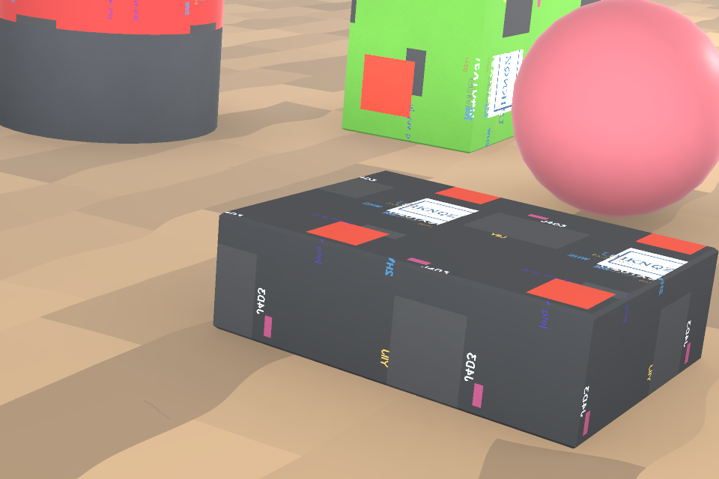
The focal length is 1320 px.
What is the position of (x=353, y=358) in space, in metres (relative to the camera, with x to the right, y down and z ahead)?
(-0.001, 0.026, 0.283)

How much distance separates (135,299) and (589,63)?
16.3 centimetres

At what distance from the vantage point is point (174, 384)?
0.892ft

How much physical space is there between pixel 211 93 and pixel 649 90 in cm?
18.2

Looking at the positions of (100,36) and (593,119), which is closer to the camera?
(593,119)

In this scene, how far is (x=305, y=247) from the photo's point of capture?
11.23 inches

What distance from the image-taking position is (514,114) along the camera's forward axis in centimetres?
42.7

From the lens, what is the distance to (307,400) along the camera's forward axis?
27.0 cm

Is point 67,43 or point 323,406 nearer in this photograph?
point 323,406

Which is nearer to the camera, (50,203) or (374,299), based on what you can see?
(374,299)

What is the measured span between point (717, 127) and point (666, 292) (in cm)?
14.4

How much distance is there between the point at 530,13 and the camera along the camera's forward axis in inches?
21.33

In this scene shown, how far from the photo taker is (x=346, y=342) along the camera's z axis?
0.284m

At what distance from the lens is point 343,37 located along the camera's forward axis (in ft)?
2.670

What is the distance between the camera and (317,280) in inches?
11.22

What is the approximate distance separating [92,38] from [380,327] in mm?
233

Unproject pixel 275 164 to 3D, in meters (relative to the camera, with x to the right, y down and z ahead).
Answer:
(-0.030, -0.027, 0.470)
